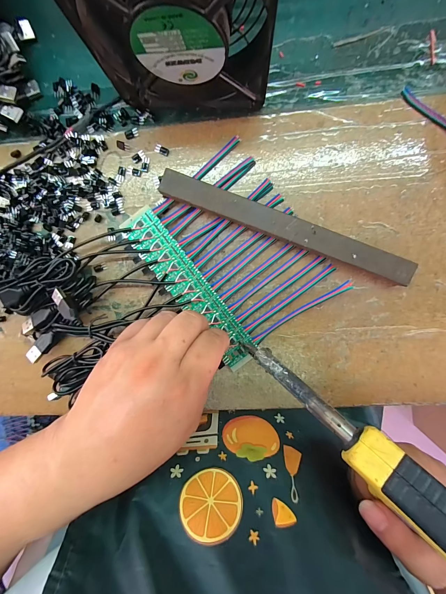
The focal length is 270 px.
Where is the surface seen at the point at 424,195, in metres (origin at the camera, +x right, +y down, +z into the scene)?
(0.167, -0.085, 0.221)

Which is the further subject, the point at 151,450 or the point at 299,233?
the point at 299,233

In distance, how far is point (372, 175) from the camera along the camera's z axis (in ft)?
0.724

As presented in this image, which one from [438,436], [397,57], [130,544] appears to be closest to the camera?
[130,544]

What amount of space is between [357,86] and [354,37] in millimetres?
38

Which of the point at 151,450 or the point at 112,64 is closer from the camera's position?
the point at 151,450

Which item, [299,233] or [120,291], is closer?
[299,233]

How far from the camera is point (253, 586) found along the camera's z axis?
15.8 cm

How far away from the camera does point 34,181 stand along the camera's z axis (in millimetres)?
240

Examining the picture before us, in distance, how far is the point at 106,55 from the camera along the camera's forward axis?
191 millimetres

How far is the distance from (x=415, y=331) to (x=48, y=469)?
0.292m

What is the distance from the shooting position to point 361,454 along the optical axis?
0.161 metres

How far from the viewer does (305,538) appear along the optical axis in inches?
6.92

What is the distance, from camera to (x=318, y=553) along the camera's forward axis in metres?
0.170

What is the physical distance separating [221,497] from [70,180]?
0.289m

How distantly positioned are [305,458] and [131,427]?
6.17 inches

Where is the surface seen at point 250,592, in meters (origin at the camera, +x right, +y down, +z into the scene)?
(0.016, 0.173, 0.156)

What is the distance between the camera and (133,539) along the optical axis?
178 mm

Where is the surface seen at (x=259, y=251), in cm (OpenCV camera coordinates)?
(3.2, -4.0, 23.6)

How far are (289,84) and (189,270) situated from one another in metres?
0.177

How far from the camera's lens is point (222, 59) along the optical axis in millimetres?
176

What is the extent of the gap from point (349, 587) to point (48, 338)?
28.4 centimetres

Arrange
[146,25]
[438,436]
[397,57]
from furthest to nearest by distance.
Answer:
[438,436], [397,57], [146,25]
